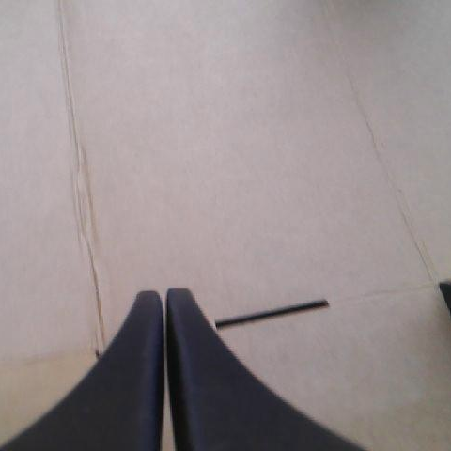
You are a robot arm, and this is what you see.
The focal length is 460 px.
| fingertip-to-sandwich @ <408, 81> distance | sandwich not found |
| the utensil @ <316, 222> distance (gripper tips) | no utensil visible |
| board (x, y) | <238, 142> |
